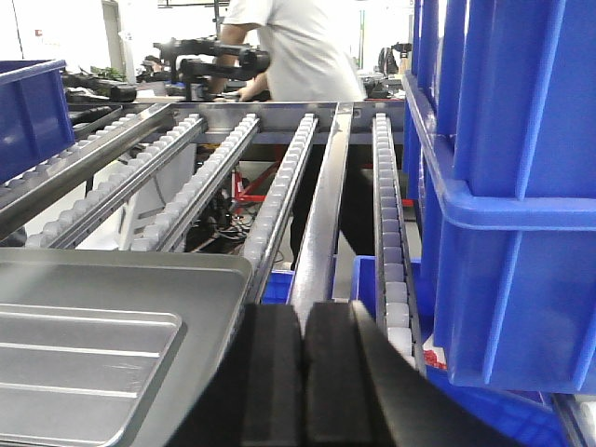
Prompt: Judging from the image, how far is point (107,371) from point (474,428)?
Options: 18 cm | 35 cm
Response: 35 cm

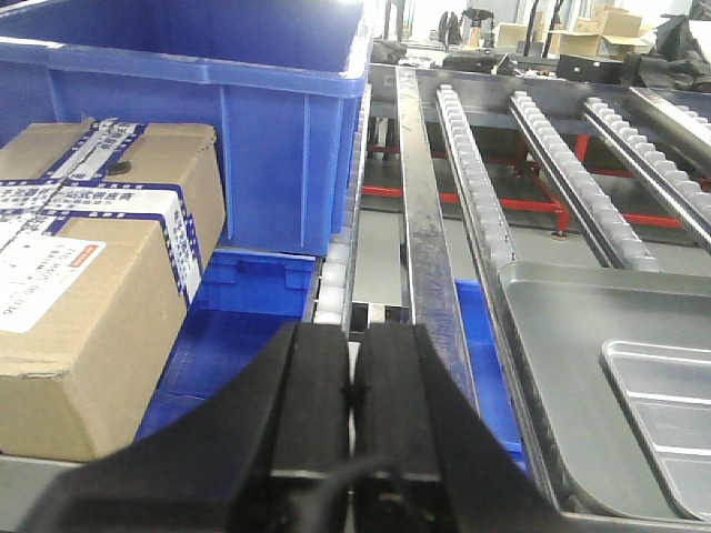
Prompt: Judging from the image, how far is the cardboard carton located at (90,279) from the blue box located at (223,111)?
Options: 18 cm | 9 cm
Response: 18 cm

